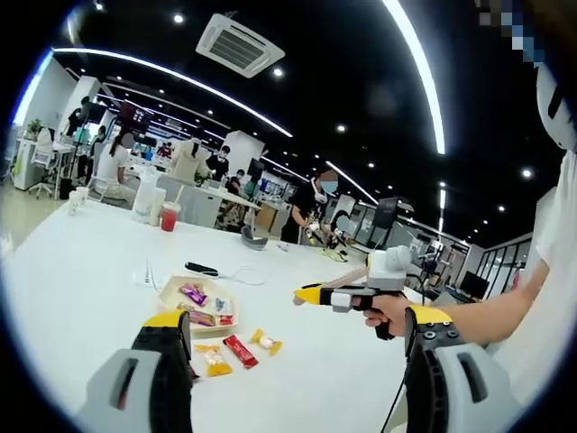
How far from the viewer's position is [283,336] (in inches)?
17.10

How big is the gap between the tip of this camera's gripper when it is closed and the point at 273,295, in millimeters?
562

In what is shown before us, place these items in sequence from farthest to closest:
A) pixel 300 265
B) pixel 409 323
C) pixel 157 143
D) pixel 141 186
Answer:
1. pixel 157 143
2. pixel 300 265
3. pixel 141 186
4. pixel 409 323

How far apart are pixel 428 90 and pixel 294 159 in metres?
4.81

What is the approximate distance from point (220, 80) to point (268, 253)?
11.801ft

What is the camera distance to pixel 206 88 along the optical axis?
2.70 meters

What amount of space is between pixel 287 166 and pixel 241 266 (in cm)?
540.9

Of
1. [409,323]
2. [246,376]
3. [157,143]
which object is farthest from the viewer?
[157,143]

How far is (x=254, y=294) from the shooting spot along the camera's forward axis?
0.59 metres

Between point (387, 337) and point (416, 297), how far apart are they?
1395 mm

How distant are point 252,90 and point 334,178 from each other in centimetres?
270.7

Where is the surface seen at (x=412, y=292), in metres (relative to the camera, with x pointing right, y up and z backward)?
(1.035, -0.617, -1.352)

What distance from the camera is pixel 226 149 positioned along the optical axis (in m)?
3.96

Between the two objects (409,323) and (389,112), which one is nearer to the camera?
(409,323)

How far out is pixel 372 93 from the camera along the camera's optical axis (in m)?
2.13

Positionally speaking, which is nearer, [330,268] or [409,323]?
[409,323]

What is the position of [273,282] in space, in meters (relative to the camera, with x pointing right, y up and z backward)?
(-0.083, -0.245, -0.742)

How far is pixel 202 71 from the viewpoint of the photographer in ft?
7.94

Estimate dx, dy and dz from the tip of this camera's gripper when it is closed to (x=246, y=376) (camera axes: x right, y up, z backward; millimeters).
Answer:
(-88, -244, -142)

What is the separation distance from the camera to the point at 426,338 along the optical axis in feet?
0.20

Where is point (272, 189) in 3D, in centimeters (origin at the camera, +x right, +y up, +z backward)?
(-64.8, 97.3, -565.3)

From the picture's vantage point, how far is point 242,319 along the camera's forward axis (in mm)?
441

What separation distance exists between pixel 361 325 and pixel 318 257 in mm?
841

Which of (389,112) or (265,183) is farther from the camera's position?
(265,183)

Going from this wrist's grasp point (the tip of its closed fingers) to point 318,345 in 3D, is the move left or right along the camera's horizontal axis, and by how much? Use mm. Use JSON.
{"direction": "right", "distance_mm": 70}

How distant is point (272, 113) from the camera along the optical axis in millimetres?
3831

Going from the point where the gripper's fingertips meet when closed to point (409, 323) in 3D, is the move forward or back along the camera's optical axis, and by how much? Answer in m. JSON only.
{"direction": "back", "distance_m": 0.037}
